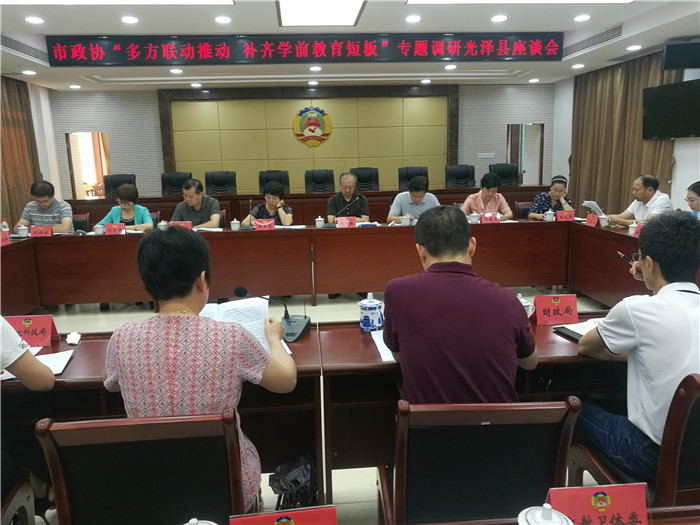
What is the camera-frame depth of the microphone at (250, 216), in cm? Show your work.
Edge pixels: (251, 200), (241, 226)
True size across the view ≈ 26.2 cm
Size in the image = √((251 − 241)² + (226 − 200)²) = 28 px
Focal length ≈ 550 px
Depth = focal length × true size / size in the image = 550 × 26.2 / 28 = 514.6 cm
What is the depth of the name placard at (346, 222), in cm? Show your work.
Edge pixels: (336, 222), (356, 222)
True size across the view ≈ 19.8 cm
Size in the image = 356 − 336 = 20 px
Depth = focal length × true size / size in the image = 550 × 19.8 / 20 = 544.5 cm
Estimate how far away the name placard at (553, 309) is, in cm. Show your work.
Edge pixels: (535, 309), (577, 310)
True size across the view ≈ 16.6 cm
Size in the image = √((577 − 535)² + (310 − 309)²) = 42 px
Depth = focal length × true size / size in the image = 550 × 16.6 / 42 = 217.4 cm
